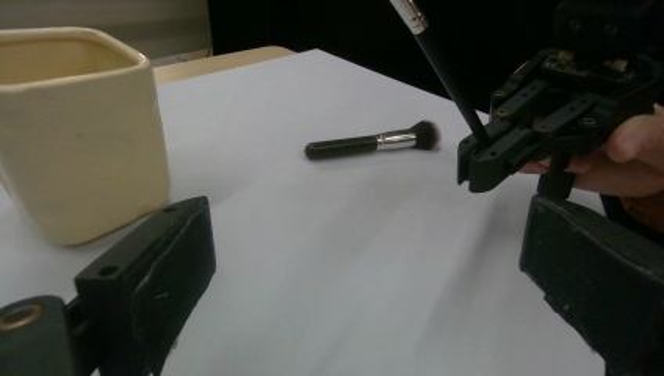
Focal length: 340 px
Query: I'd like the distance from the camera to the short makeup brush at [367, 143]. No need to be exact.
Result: The short makeup brush at [367, 143] is at a depth of 358 millimetres.
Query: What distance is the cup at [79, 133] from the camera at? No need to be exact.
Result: The cup at [79, 133] has a depth from the camera of 177 millimetres.
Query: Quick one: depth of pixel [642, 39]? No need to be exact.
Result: Pixel [642, 39] is at a depth of 179 millimetres.
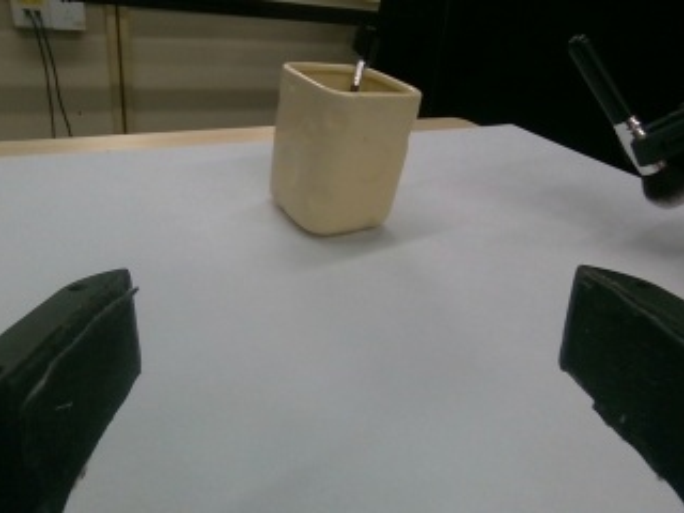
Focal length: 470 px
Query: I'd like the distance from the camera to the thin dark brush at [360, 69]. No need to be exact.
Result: The thin dark brush at [360, 69] is at a depth of 361 millimetres.
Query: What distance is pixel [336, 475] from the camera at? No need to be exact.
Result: Pixel [336, 475] has a depth from the camera of 191 millimetres.
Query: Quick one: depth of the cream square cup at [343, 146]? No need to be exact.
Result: The cream square cup at [343, 146] is at a depth of 306 millimetres.
